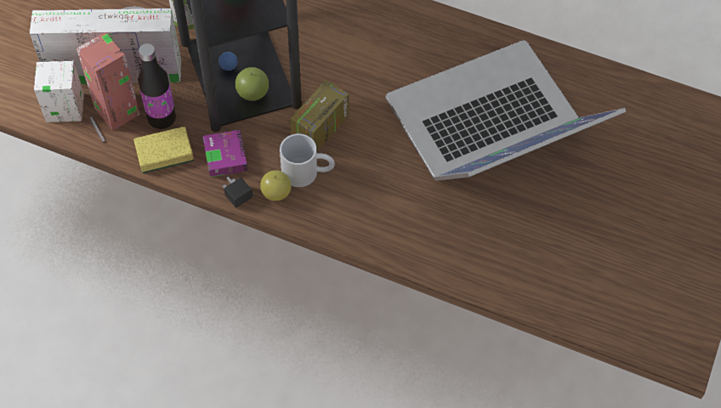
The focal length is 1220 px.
Prompt: Where along the depth axis is the point at <48, 66>, counting from the camera in feet? Digits only.
Response: 8

Prompt: Where along the depth axis is the ball at <228, 61>, counting from the camera in feet? Digits only.
Response: 8

Prompt: Where along the depth axis is the sponge at <163, 150>, counting from the camera in feet? Digits only.
Response: 8

Prompt: Where along the depth axis is the box at <118, 25>, counting from the camera in feet? Digits only.
Response: 8

Prompt: Where along the depth axis is the bottle at <155, 90>, counting from the camera in feet? Digits only.
Response: 8

Prompt: Where along the depth axis is the point at <118, 68>, counting from the camera in feet? Digits only.
Response: 8

